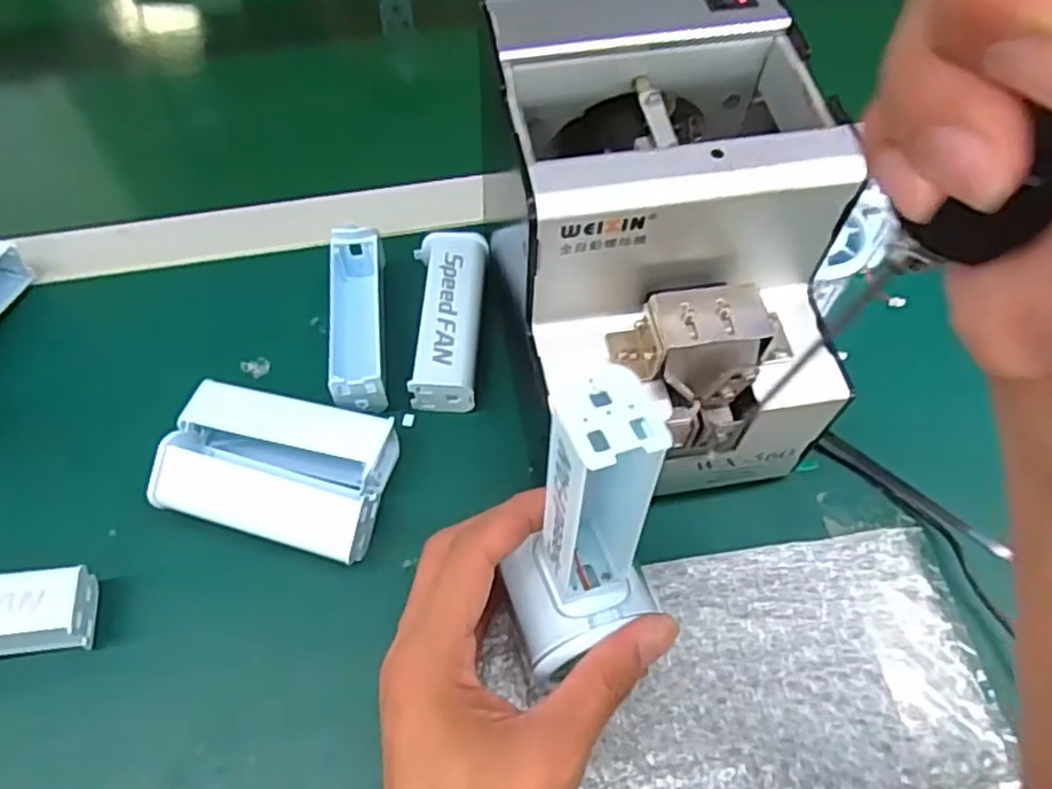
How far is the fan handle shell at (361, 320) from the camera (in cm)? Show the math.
Endpoints: (352, 227), (358, 410)
Real size ≈ 9.8 cm
Size in pixels = √((358 - 352)² + (410 - 227)²) = 183 px
Focal length ≈ 730 px
Depth = focal length · real size / size in pixels = 730 · 9.8 / 183 = 39.1 cm
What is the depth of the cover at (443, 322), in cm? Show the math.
Endpoints: (453, 231), (442, 413)
Real size ≈ 9.8 cm
Size in pixels = √((453 - 442)² + (413 - 231)²) = 182 px
Depth = focal length · real size / size in pixels = 730 · 9.8 / 182 = 39.3 cm
